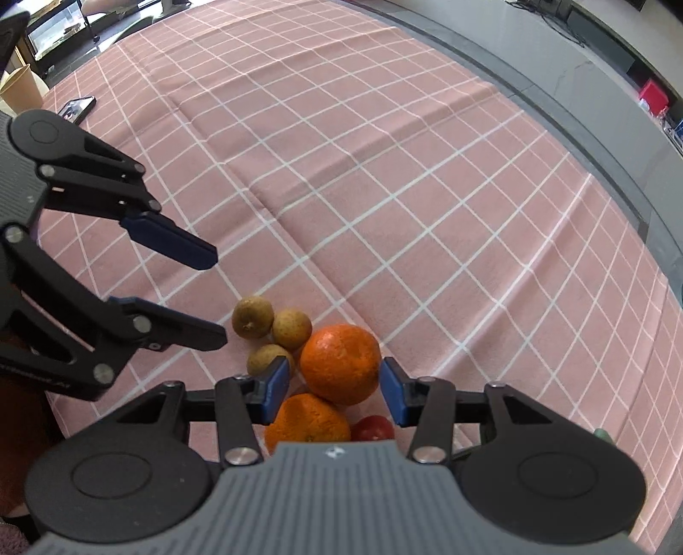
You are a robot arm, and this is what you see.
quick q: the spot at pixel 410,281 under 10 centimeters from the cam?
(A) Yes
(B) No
(B)
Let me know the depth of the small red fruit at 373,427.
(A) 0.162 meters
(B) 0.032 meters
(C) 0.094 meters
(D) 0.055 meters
(A)
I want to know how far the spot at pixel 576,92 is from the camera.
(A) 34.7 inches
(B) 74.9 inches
(A)
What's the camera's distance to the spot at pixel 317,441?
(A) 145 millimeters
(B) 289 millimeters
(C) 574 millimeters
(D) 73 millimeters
(A)
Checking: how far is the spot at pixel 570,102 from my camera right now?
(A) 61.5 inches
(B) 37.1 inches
(B)
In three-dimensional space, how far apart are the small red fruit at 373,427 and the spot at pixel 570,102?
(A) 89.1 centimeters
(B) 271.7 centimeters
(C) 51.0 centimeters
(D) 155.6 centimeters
(D)
